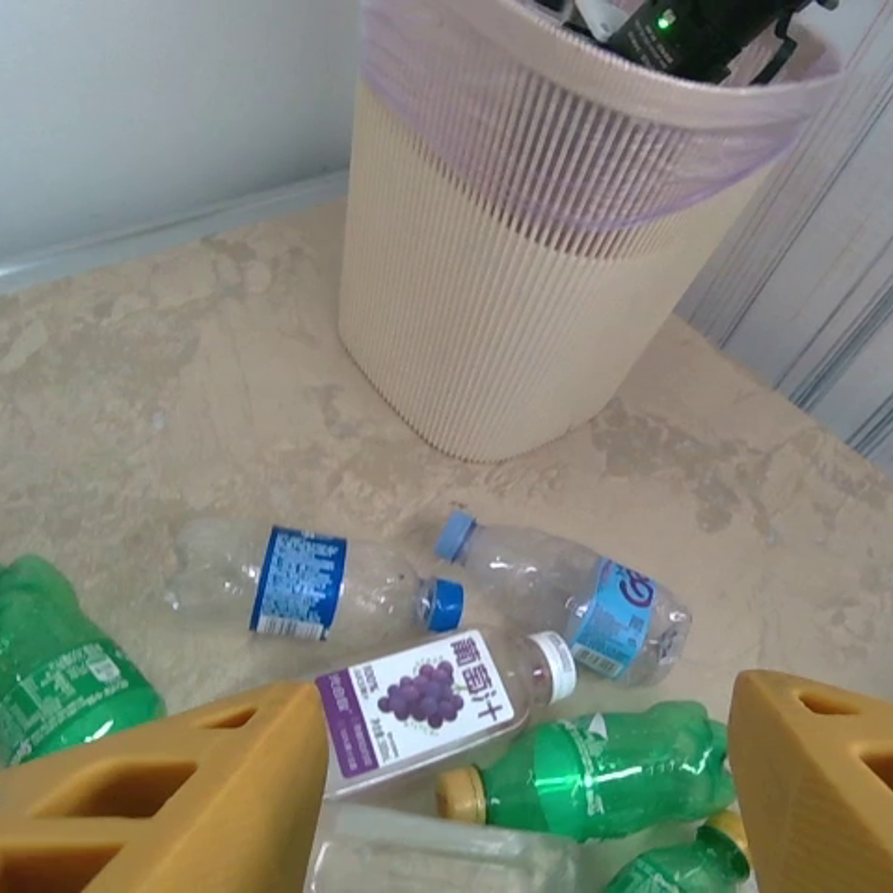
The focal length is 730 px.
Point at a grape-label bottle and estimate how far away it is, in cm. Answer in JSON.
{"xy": [413, 707], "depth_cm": 36.6}
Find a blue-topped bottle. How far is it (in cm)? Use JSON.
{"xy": [620, 622], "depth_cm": 42.5}
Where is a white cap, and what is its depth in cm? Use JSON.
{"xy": [557, 655], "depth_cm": 40.7}
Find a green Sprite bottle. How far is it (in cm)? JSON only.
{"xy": [711, 864], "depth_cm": 35.6}
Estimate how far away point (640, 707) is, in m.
0.449
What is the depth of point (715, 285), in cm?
78.8
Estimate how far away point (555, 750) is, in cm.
35.6
